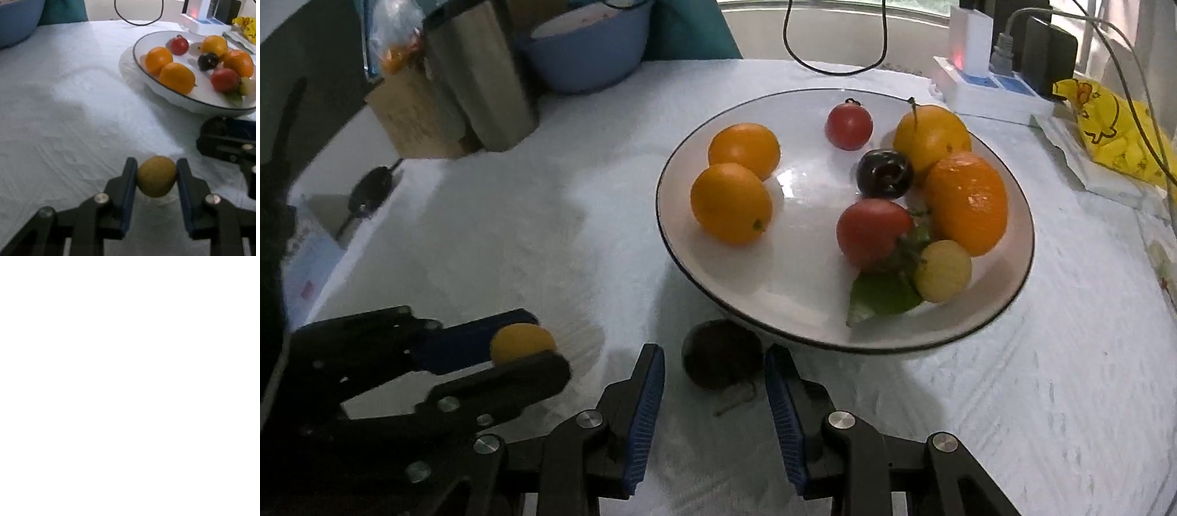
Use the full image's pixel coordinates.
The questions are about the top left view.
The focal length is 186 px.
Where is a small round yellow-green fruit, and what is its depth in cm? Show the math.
Pixel: (157, 177)
Edge pixels: (156, 155), (156, 198)
Size in the image = 198 - 155 = 43 px
Actual size ≈ 2.6 cm
Distance from the camera = focal length × actual size / size in the image = 186 × 2.6 / 43 = 11.2 cm
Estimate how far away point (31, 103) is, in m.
0.160
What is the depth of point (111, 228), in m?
0.066
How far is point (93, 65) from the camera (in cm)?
22.0
